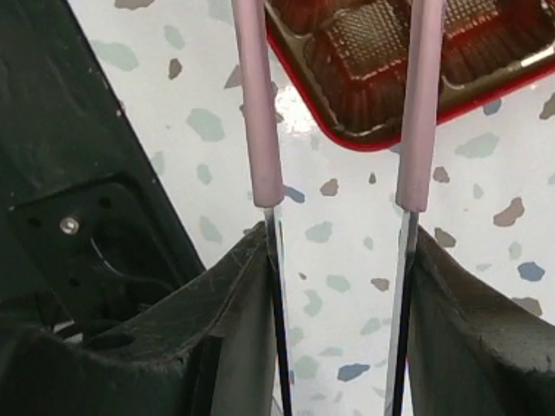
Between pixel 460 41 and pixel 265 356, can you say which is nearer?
pixel 265 356

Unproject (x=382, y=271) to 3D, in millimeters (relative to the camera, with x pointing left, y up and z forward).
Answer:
(-58, -35, 314)

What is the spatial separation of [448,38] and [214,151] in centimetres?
12.3

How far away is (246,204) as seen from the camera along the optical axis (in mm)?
301

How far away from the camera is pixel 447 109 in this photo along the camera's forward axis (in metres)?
0.204

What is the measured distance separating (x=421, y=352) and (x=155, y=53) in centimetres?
19.8

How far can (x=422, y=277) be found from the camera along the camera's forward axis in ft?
0.363

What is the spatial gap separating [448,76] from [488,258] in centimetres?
13.4

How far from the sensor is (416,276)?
118mm

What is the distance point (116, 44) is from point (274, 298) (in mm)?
178

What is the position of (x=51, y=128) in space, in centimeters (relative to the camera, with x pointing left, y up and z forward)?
(10.7, 3.8, 28.6)

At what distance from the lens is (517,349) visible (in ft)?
0.231

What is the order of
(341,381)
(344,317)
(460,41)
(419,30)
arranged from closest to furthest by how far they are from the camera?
1. (419,30)
2. (460,41)
3. (344,317)
4. (341,381)

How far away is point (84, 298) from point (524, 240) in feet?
0.785

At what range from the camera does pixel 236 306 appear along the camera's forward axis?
9.3 cm

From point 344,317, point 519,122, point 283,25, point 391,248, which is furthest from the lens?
point 344,317

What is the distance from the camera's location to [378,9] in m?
0.234

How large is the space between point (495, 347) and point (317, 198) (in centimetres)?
22.4

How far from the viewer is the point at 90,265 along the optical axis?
0.320 metres

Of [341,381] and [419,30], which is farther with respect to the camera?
[341,381]

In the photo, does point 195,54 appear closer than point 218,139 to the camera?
Yes

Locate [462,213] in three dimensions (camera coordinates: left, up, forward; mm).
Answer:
(-95, -3, 289)

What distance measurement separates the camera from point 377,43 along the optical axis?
24.5cm
